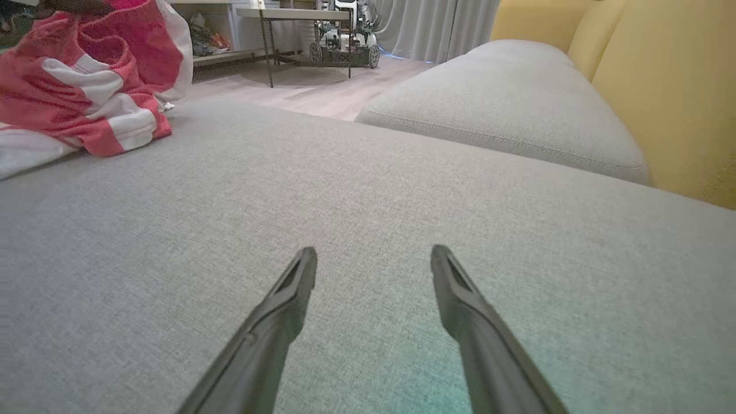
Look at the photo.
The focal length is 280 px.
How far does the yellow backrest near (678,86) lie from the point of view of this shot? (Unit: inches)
19.3
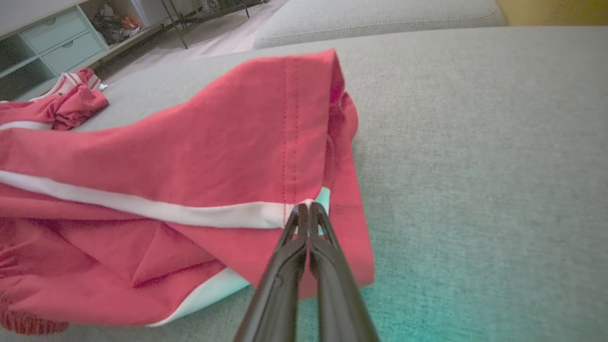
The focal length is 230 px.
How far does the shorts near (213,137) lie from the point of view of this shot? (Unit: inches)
4.8
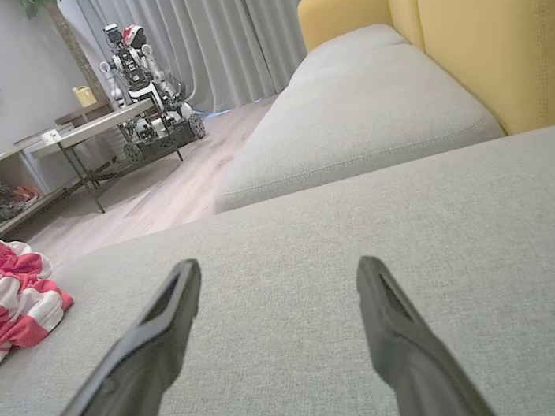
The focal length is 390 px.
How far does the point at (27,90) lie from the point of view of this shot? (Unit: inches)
121.1
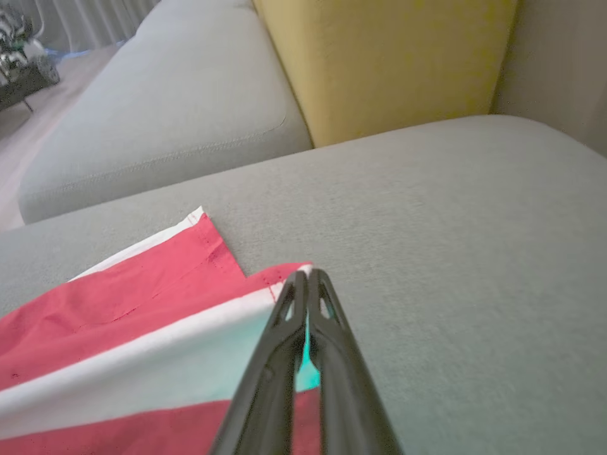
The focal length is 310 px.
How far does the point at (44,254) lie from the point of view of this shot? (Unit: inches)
13.0
